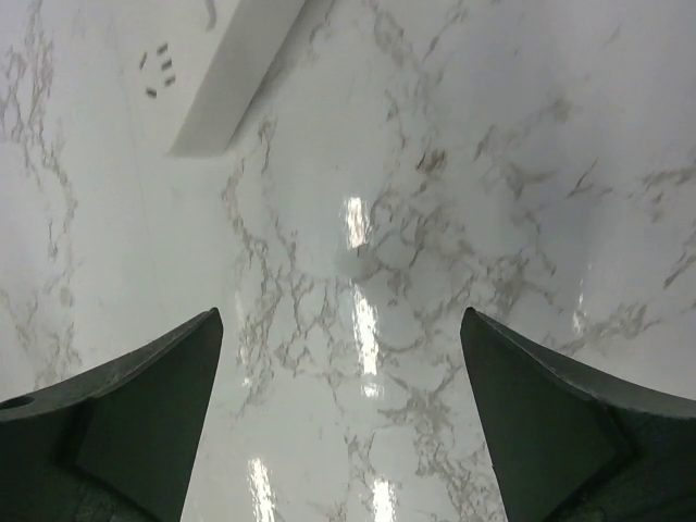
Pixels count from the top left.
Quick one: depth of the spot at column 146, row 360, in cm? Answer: 9.9
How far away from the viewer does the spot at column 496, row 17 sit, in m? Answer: 0.157
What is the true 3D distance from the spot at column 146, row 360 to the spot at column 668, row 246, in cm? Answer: 17.3
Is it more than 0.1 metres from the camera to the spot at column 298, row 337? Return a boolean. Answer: true
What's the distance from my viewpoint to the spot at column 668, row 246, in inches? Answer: 5.9
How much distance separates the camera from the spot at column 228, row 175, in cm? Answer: 21.2
